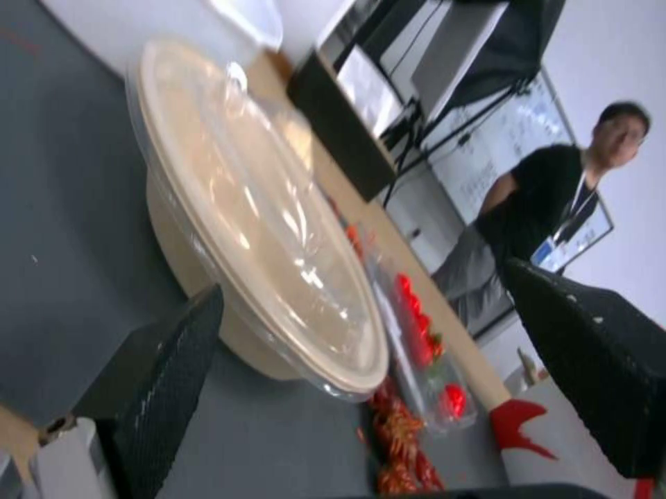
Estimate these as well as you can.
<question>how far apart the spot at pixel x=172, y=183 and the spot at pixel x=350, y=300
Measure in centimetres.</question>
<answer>~16.4 cm</answer>
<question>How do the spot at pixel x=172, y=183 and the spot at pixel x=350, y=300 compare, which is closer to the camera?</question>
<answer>The spot at pixel x=172, y=183 is closer.</answer>
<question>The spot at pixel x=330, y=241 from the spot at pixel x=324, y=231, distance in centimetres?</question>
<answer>0.9 cm</answer>
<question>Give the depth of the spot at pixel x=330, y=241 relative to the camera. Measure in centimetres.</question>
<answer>Around 30.2 cm.</answer>
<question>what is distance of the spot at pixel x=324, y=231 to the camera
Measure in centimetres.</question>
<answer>About 30.2 cm.</answer>
